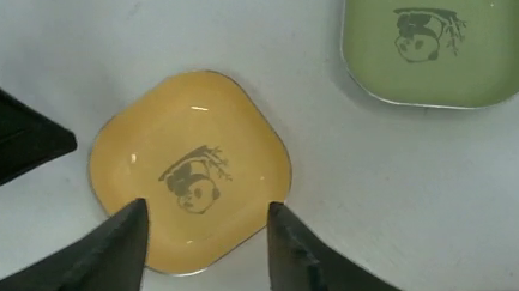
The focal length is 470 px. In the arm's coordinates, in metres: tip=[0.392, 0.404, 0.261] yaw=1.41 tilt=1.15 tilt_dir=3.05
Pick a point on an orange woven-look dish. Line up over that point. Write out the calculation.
Orange woven-look dish: pixel (193, 149)
Going straight down, the gripper lands at: (264, 255)
Gap right in the picture ≈ -0.059 m
Gap up in the picture ≈ 0.089 m
Picture right, in the arm's axes = (cos(yaw), sin(yaw)) = (cos(1.41), sin(1.41)) = (0.160, 0.987)
Picture up, in the arm's axes = (-sin(yaw), cos(yaw)) = (-0.987, 0.160)
Move = gap right × picture right + gap up × picture up = -0.059 × (0.160, 0.987) + 0.089 × (-0.987, 0.160) = (-0.097, -0.044) m
Target = tip + move = (0.392, 0.404) + (-0.097, -0.044) = (0.295, 0.360) m
Distance to move = √((-0.097)² + (-0.044)²) = 0.107 m
Lined up before moving (within 0.02 m)? 0.107 ≥ 0.02, so no
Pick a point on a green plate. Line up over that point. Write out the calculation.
Green plate: pixel (444, 8)
Going straight down, the gripper lands at: (264, 255)
Gap right in the picture ≈ 0.153 m
Gap up in the picture ≈ 0.201 m
Picture right, in the arm's axes = (cos(yaw), sin(yaw)) = (cos(1.41), sin(1.41)) = (0.160, 0.987)
Picture up, in the arm's axes = (-sin(yaw), cos(yaw)) = (-0.987, 0.160)
Move = gap right × picture right + gap up × picture up = 0.153 × (0.160, 0.987) + 0.201 × (-0.987, 0.160) = (-0.174, 0.183) m
Target = tip + move = (0.392, 0.404) + (-0.174, 0.183) = (0.218, 0.587) m
Distance to move = √((-0.174)² + 0.183²) = 0.253 m
Lined up before moving (within 0.02 m)? 0.253 ≥ 0.02, so no
